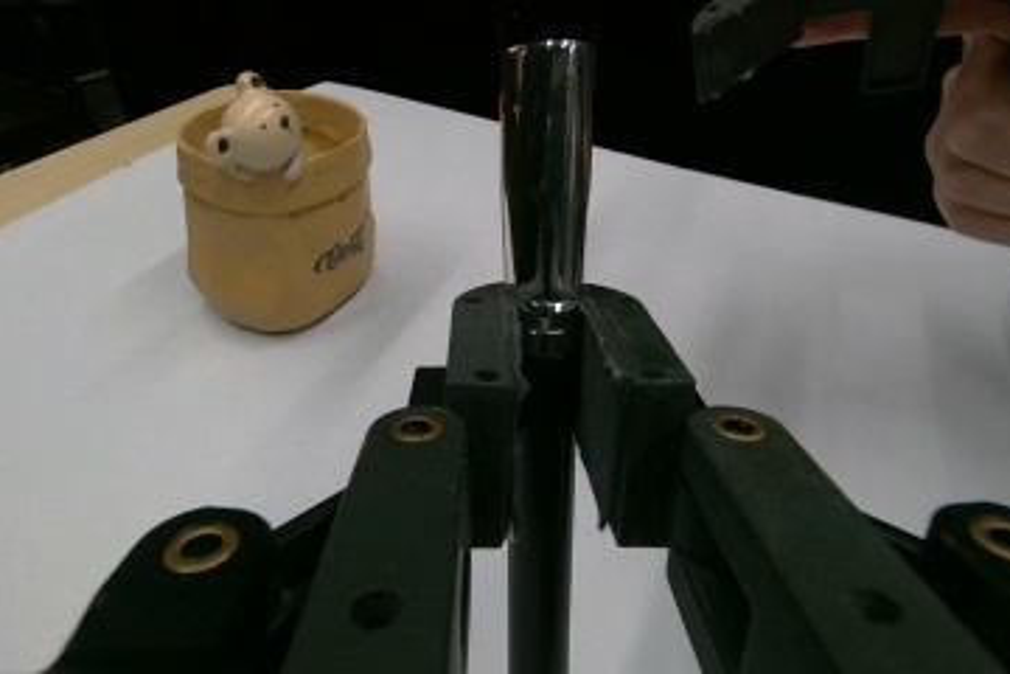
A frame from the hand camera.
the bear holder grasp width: 72 millimeters
